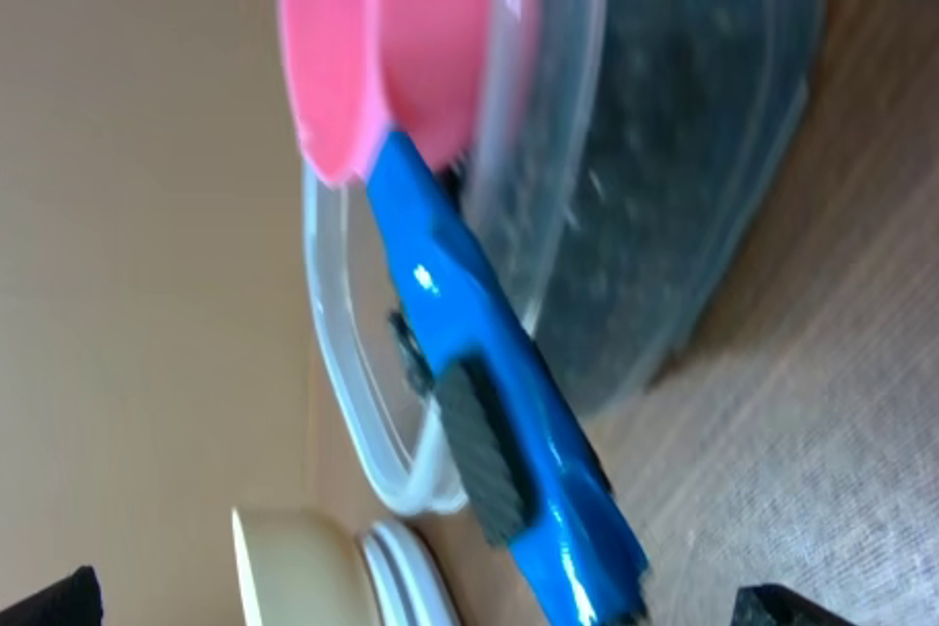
Would pushing the pink scoop at x=384, y=54 to the left, as seen from the camera, move it toward the blue handle at x=577, y=548? No
Ranking the objects by how close they appear to the image's bottom edge, closest first, does the blue handle at x=577, y=548 rank above the pink scoop at x=384, y=54? Yes
Would a stick that only spans the distance from the camera to the blue handle at x=577, y=548 be long enough to touch the pink scoop at x=384, y=54 from the camera? No
Which side edge of the image does the pink scoop at x=384, y=54 manage to be nearer to than the blue handle at x=577, y=548, right or left? Left
